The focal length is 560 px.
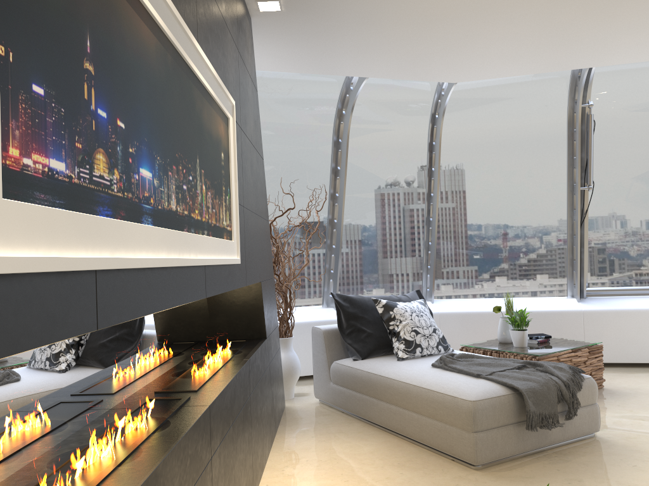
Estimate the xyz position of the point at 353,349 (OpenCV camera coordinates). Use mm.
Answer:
(248, 899, 4729)

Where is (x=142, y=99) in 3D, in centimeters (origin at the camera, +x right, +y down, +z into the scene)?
(-47, -37, 145)

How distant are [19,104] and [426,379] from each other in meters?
3.41

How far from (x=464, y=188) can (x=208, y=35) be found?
4.77m

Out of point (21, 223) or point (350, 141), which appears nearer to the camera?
point (21, 223)

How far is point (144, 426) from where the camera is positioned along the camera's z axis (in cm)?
183

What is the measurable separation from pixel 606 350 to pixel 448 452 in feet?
11.3

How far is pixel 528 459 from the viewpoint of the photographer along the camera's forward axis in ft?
11.4

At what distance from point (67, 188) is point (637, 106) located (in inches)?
251

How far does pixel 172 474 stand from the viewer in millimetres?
1600

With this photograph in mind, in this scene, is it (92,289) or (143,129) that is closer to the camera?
(92,289)

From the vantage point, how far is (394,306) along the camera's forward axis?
4749 mm

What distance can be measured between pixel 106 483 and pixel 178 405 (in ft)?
2.37

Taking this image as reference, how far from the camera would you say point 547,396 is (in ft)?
11.6

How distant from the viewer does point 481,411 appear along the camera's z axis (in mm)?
3345

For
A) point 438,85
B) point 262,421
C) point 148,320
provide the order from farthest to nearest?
point 438,85 > point 262,421 > point 148,320

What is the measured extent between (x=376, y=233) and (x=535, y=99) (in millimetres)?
2283

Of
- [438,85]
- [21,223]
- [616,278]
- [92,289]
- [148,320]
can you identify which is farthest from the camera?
[616,278]

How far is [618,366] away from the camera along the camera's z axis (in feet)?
20.2

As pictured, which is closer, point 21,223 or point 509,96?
point 21,223

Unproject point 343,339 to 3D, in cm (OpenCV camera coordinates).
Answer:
(17, 83, 481)

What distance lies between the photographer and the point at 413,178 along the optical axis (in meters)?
6.59

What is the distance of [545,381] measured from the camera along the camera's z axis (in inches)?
141
